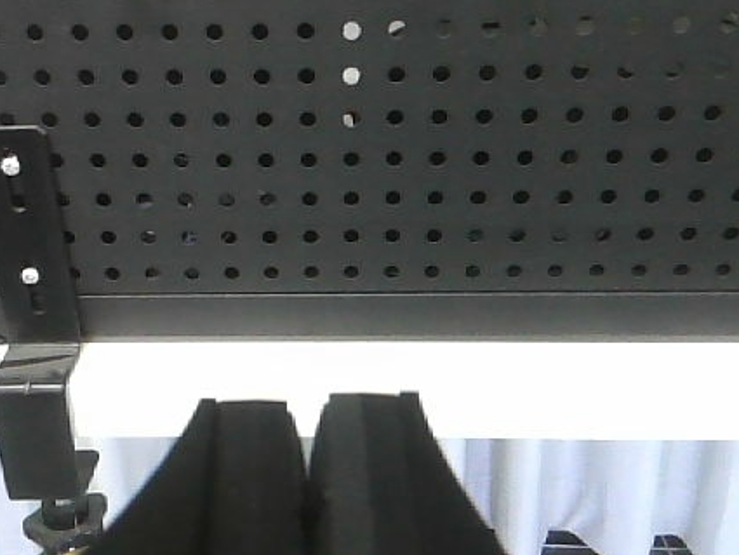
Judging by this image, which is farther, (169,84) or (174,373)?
(174,373)

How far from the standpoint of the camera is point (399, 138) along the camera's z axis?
327 millimetres

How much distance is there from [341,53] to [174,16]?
6.1cm

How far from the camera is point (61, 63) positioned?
12.01 inches

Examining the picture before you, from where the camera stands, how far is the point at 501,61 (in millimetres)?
315

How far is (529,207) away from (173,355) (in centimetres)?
15.9

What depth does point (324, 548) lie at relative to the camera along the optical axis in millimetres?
84

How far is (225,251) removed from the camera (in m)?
0.345

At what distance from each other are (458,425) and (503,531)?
40.90 inches

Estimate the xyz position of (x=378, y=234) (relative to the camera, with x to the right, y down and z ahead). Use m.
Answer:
(0.003, -0.018, 0.346)

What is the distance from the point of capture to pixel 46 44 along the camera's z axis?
0.988 feet

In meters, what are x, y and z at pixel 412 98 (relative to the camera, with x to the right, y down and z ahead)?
(0.016, -0.067, 0.320)

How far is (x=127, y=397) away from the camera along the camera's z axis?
346 millimetres

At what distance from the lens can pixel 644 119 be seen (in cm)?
32.8

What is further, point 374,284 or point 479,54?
point 374,284

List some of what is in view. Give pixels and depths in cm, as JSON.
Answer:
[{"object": "black clamp bracket", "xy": [32, 326], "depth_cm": 35.3}]

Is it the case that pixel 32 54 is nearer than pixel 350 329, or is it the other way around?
pixel 32 54

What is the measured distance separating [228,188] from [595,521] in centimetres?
117.8
